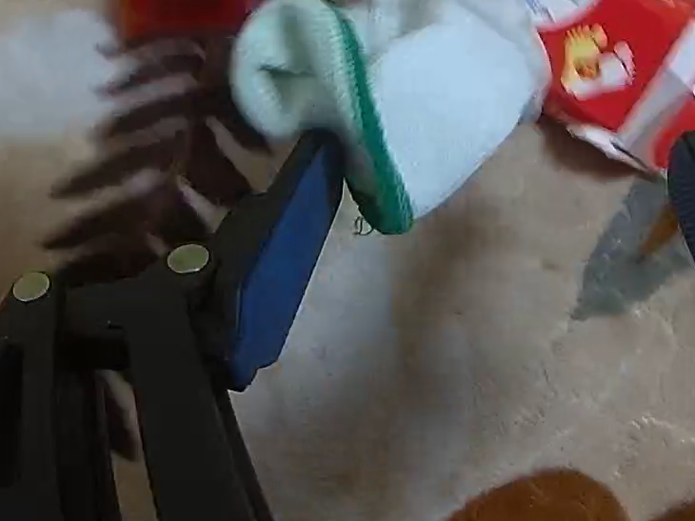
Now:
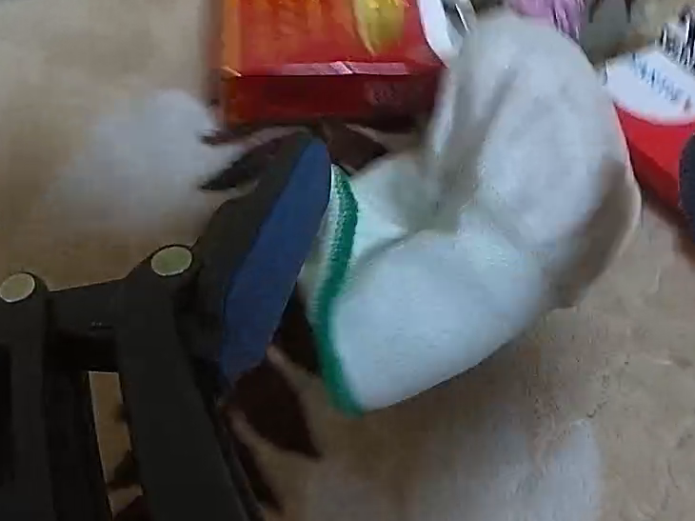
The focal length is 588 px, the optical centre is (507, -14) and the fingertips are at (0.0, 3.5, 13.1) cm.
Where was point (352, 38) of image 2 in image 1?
out of view
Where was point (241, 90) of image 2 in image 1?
[136, 3]
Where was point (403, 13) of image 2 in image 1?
out of view
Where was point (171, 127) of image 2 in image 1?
[74, 41]
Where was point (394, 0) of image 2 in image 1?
out of view
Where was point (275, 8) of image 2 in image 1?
out of view
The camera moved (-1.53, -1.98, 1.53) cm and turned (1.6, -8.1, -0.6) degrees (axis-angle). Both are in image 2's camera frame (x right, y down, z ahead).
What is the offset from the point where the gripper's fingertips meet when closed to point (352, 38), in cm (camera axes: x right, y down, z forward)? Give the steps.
Match in image 1: out of view, so can't triangulate
Depth by eye ≈ 16.3 cm
Right of the camera = (x - centre x) · depth / focal length = (352 - 507) · 16.3 / 588 = -4.3 cm
Down from the camera = (y - centre y) · depth / focal length = (38 - (-14)) · 16.3 / 588 = 1.4 cm
Offset = (right, down, depth) - fingertips = (-4.3, 1.4, 16.3) - (0.0, 3.5, 13.1) = (-4.3, -2.1, 3.2) cm
Between the fingers? no
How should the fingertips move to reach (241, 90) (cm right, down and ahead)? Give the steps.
Match in image 1: (136, 3)
Lens distortion: too large to triangulate
Depth by eye ≈ 14.3 cm
Right of the camera ≈ -7.1 cm
Down from the camera ≈ 2.8 cm
Offset = (right, down, depth) - fingertips = (-7.1, 2.8, 14.3) - (0.0, 3.5, 13.1) = (-7.1, -0.7, 1.2) cm
Between the fingers? no
